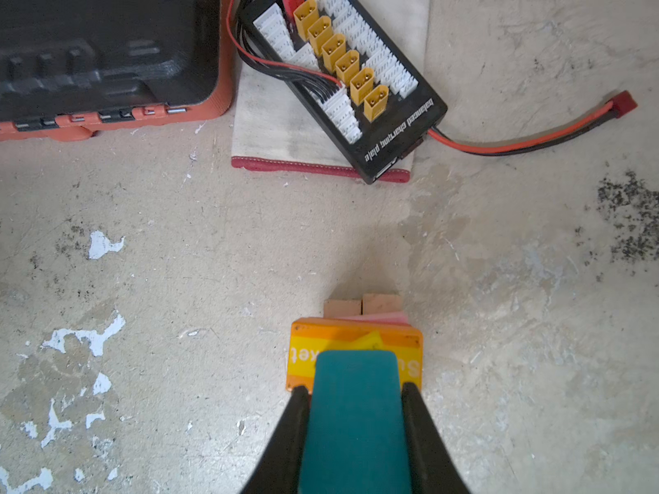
Pixel (405, 190) and the rounded teal block located at (355, 419) are 15 centimetres apart.
The estimated distance from pixel (297, 415) to pixel (52, 213) is 28 centimetres.
From the lens, pixel (405, 190) is about 20 centimetres away.
For pixel (580, 453) versus the rounded teal block located at (355, 419), closer to the camera is the rounded teal block located at (355, 419).
The camera is separated from pixel (45, 372) by 23 centimetres.
Of the two, pixel (461, 199) and pixel (52, 213), the farther is pixel (52, 213).
